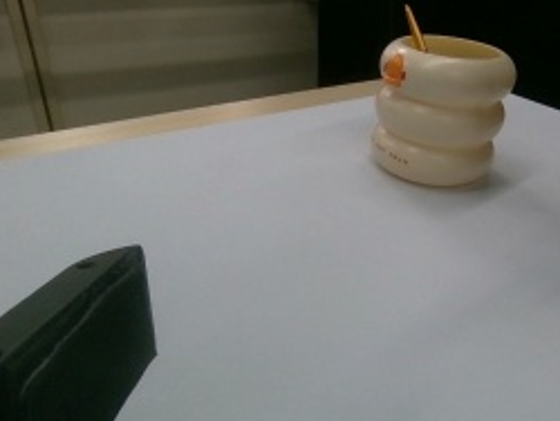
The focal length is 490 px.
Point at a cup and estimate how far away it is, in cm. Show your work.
Pixel: (442, 115)
Edges: (382, 85), (502, 121)
Size in the image = √((502 − 382)² + (121 − 85)²) = 125 px
True size ≈ 9.4 cm
Depth = focal length × true size ÷ size in the image = 490 × 9.4 ÷ 125 = 36.8 cm
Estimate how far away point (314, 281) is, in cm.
27.5
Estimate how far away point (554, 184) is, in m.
0.41
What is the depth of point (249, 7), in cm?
163.7
